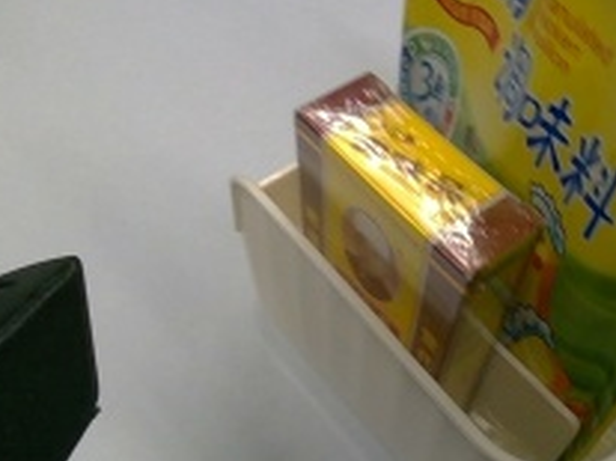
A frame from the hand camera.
(1) How much distance separates the camera from pixel (465, 263)? A rough figure will do. Tell me briefly.
Solution: 0.13 meters.
(2) what depth is pixel (340, 373) at
A rough figure will do. Answer in a sentence.
Solution: The depth is 0.21 meters.
(3) Does pixel (49, 432) lie beyond 0.2 meters of the camera? True or false?
Solution: false
(4) camera to pixel (516, 165) distance pls
A rough figure will do. Tell me briefly.
Solution: 0.16 meters, roughly.
(5) What's the camera depth reading for pixel (611, 227)? A rough figure will do. Tell me briefly.
Solution: Around 0.13 meters.
(6) How far from the camera would you say pixel (355, 179) is? A rough figure will do. Tell me briefly.
Solution: Somewhere near 0.15 meters.
(7) Along the viewing direction, how far away is pixel (52, 197)? A rough figure will do. Tell me briefly.
Solution: 0.30 meters or so.
(8) I need the actual distance from pixel (611, 227) to pixel (516, 165), not the on-screen one. A rough figure will do. Tell me briefly.
Solution: ~0.04 meters
